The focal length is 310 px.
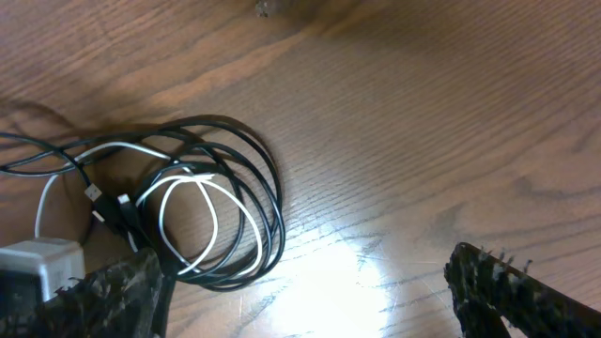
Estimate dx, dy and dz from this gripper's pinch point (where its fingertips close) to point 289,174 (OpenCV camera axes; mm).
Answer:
(-7, -29, 179)

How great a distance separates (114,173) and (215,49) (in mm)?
149

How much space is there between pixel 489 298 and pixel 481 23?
0.250 m

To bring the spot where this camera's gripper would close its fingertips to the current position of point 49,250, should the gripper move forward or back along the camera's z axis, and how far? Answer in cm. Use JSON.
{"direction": "forward", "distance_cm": 8.8}

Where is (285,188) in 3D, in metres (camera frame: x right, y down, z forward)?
(-0.011, 0.019, 0.276)

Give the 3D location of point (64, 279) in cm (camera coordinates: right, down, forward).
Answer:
(-14.0, 6.7, 18.1)

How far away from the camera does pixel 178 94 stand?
26.9cm

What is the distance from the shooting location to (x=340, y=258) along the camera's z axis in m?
0.282

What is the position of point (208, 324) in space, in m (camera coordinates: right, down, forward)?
(-0.089, 0.156, 0.301)

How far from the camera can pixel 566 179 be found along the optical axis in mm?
259

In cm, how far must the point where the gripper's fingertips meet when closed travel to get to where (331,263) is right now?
19.9

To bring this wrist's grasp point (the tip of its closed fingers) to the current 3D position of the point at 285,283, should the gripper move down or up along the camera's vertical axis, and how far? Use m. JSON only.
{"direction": "down", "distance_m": 0.075}

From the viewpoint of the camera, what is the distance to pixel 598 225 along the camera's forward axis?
26.2cm

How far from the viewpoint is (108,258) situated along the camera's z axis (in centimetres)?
29.7

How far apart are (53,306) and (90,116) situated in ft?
0.877

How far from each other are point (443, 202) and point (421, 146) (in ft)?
0.176

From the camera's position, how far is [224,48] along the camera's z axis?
0.857 feet

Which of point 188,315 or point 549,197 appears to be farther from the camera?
point 188,315

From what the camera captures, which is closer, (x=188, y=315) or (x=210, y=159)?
(x=210, y=159)

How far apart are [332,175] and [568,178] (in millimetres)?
201

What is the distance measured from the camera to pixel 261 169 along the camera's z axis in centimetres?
27.4

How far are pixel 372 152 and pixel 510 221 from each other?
0.137 metres

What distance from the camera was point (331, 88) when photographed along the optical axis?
0.261 metres

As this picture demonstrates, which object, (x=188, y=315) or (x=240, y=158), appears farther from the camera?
(x=188, y=315)

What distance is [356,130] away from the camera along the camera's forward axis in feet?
0.868
